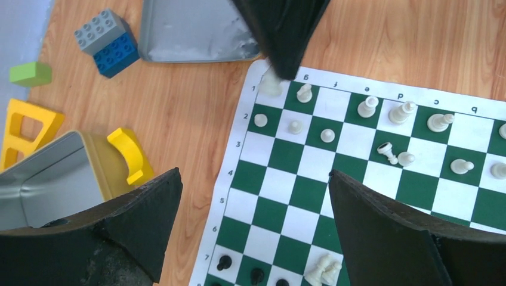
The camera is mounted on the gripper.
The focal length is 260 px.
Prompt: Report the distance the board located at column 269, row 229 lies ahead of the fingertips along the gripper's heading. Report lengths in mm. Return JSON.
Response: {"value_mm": 36}

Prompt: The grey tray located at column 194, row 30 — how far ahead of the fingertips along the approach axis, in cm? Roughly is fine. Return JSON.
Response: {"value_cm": 27}

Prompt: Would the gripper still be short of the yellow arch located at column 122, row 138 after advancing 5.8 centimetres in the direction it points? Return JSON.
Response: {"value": true}

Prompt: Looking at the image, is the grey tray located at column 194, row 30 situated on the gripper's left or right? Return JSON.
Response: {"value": "left"}

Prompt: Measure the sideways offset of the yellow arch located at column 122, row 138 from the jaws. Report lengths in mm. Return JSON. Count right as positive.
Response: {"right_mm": -181}

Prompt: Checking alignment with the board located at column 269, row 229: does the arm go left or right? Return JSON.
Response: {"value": "right"}

